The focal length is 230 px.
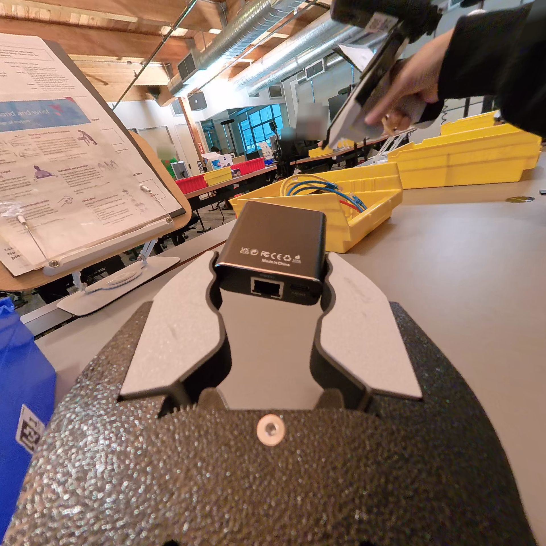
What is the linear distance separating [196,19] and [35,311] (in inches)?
220.35

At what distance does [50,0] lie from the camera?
2.78 metres

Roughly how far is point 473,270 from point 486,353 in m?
0.13

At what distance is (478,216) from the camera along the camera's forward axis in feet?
1.25

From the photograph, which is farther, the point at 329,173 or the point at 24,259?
the point at 329,173

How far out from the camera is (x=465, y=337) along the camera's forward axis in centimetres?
19.2

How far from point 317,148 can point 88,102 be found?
3.25 m

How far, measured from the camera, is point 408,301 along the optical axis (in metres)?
0.25

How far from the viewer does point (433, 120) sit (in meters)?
0.32

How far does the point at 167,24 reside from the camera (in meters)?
3.73

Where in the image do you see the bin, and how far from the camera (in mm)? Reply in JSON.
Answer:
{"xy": [366, 192], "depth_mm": 490}

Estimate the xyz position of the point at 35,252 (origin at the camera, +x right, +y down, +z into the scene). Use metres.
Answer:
(-0.347, -0.031, 0.335)

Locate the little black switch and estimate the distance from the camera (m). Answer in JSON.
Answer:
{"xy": [273, 245], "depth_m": 0.119}

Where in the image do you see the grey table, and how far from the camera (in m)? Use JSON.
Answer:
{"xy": [443, 280], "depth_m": 0.261}

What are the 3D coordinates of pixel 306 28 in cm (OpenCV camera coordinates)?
(69.9, -516.4, 483.4)

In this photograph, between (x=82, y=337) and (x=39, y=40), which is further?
(x=39, y=40)

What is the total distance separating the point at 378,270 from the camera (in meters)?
0.31

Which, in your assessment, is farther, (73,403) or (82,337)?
(82,337)

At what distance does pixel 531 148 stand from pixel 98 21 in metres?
6.10

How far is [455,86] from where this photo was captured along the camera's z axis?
274 mm
